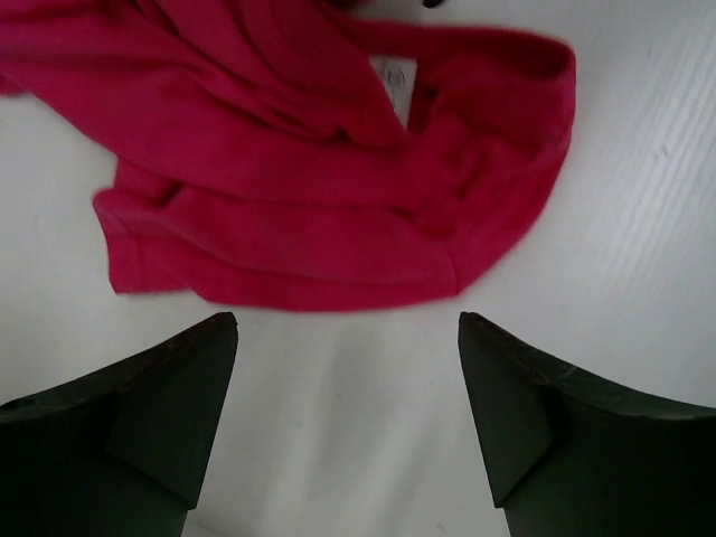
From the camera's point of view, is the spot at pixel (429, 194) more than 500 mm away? no
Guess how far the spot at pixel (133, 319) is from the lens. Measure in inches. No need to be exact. 11 in
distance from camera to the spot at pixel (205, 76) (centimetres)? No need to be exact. 21 cm
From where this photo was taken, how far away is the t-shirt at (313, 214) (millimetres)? 219 mm
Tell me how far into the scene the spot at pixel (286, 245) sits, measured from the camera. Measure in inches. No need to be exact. 9 in
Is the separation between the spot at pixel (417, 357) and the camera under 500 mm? yes
